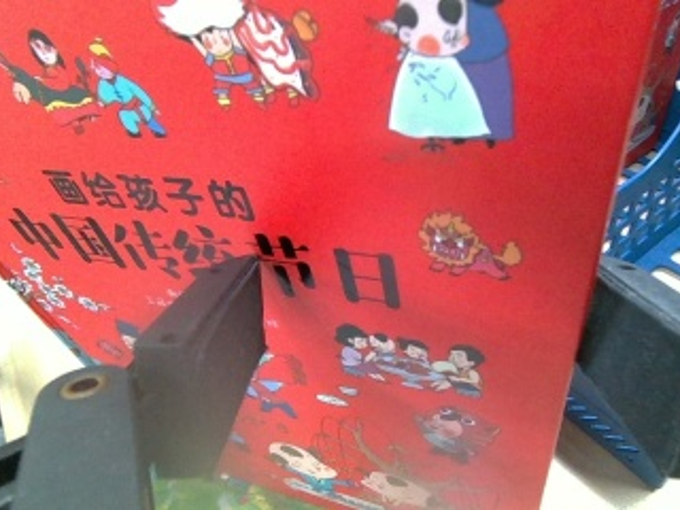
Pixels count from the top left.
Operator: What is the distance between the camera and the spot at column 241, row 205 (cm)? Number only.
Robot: 8.8
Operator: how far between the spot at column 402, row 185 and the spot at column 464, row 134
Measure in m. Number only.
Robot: 0.013
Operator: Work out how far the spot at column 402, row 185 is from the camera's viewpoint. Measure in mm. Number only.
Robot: 72
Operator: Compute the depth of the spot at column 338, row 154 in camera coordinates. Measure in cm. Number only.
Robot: 7.3
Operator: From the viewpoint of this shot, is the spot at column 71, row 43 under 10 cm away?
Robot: Yes
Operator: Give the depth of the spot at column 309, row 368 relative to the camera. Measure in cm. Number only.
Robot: 12.5
